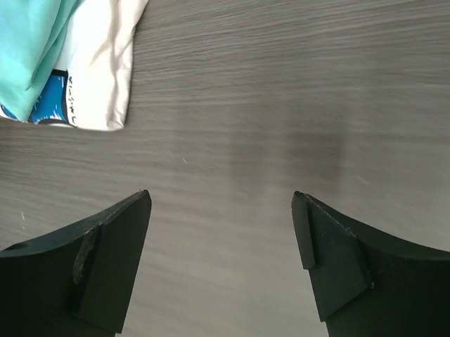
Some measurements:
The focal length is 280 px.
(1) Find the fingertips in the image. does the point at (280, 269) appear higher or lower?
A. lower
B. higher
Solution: A
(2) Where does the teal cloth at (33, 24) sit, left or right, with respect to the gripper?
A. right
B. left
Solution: B
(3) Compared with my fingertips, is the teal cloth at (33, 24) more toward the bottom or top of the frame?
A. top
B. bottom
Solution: A
